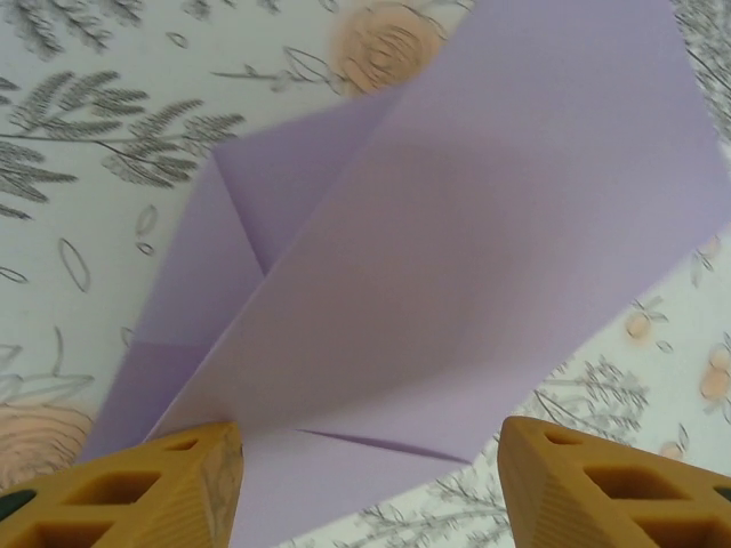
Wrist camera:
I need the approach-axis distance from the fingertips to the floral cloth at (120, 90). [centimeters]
~4.3 centimeters
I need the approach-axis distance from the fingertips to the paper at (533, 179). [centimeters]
~4.7 centimeters
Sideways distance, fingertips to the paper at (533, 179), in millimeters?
43 millimeters to the right
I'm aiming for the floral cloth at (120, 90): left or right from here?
left
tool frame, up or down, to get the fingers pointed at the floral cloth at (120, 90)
up
